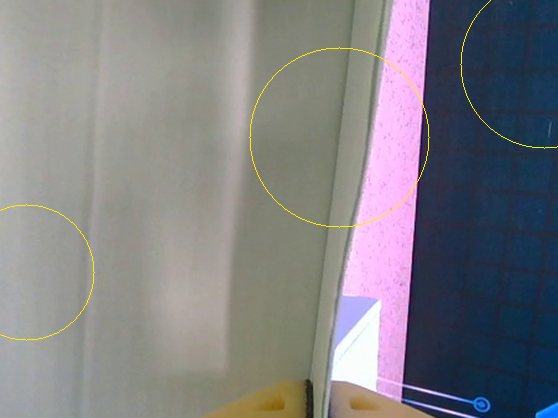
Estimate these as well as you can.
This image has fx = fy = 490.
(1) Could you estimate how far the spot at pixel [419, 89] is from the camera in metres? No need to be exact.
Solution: It's 0.46m away.
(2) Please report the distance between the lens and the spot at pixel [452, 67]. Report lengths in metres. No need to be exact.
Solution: I'd say 0.46m.
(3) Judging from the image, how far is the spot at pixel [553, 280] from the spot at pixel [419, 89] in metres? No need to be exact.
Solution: Somewhere around 0.22m.
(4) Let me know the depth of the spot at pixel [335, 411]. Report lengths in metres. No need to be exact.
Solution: 0.07m or so.
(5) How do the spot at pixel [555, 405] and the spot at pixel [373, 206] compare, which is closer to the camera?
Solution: The spot at pixel [373, 206] is nearer the lens.
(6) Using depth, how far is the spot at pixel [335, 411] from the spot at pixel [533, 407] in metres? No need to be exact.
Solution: roughly 0.50m
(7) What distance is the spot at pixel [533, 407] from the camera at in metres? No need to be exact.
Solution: The camera is 0.47m from the spot at pixel [533, 407].
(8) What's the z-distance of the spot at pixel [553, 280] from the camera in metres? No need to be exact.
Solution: It's 0.45m away.
